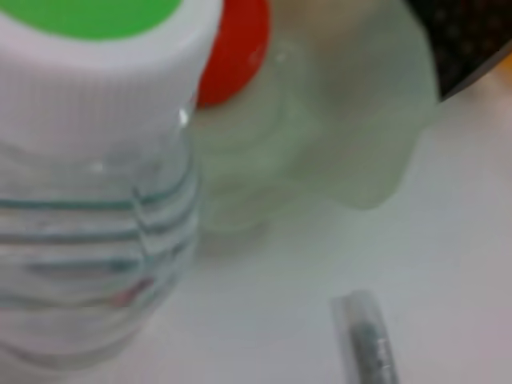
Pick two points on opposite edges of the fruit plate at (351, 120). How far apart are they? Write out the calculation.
Real size ~ 12.7 cm
Edges: (194, 123), (438, 93)
Size in pixels = sqrt((438 - 194)**2 + (123 - 93)**2) = 246 px
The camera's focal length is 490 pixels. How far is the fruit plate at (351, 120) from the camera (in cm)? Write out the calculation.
Depth = focal length * real size / size in pixels = 490 * 12.7 / 246 = 25.3 cm
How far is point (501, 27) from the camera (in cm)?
25.3
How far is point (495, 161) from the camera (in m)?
0.34
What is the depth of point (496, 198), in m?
0.32
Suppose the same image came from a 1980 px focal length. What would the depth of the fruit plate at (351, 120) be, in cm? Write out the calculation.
Depth = focal length * real size / size in pixels = 1980 * 12.7 / 246 = 102.2 cm
